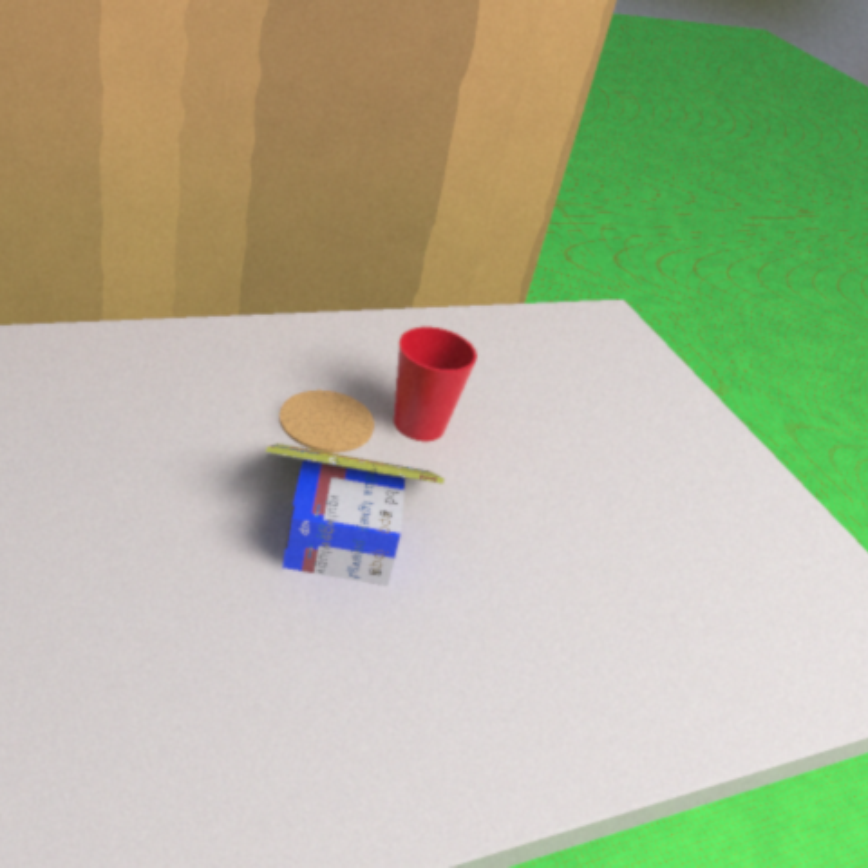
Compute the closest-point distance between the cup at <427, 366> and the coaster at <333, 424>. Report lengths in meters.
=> 0.019
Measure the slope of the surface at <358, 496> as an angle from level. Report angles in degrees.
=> 0
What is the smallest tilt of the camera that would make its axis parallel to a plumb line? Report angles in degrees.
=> 53
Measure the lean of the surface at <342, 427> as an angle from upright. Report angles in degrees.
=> 90
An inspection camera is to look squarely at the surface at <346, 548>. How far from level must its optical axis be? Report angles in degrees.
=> 0
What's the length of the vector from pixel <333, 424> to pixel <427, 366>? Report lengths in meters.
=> 0.103
